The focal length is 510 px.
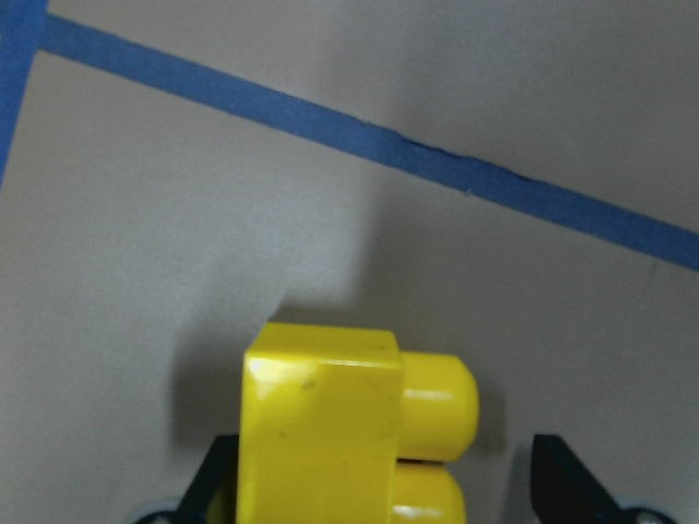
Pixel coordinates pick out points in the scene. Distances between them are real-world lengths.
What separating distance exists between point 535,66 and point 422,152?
40mm

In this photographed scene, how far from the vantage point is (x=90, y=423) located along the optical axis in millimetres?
153

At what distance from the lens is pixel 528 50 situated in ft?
0.47

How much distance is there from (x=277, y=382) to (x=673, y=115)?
0.438ft

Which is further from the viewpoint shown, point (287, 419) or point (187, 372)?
point (187, 372)

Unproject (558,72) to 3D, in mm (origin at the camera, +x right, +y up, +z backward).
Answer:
(59, 55, -144)

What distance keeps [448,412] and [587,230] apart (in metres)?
0.07

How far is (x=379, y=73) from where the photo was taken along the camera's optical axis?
0.471ft

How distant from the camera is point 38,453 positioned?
0.506 ft

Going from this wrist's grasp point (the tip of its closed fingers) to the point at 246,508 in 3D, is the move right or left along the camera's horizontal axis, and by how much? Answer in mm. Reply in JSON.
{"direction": "left", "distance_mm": 38}

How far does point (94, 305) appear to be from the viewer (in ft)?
0.49

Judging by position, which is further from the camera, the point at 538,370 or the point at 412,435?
the point at 538,370

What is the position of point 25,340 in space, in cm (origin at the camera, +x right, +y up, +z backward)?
(-9.8, -2.3, -15.1)

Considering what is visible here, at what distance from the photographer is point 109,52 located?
0.14m

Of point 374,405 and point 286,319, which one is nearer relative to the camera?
point 374,405

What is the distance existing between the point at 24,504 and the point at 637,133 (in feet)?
0.71

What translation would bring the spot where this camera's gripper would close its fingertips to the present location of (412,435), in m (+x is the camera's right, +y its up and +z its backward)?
(0.003, 0.015, 0.033)

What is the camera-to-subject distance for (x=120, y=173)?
0.479 feet

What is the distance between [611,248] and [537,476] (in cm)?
6.9

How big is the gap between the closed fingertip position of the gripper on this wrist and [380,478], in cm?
3.8

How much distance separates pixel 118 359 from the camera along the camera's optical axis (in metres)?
0.15

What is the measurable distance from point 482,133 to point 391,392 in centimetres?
7.8

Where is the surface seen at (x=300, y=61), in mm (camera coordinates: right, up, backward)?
(-15, 57, -143)

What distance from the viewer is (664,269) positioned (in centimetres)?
15.0
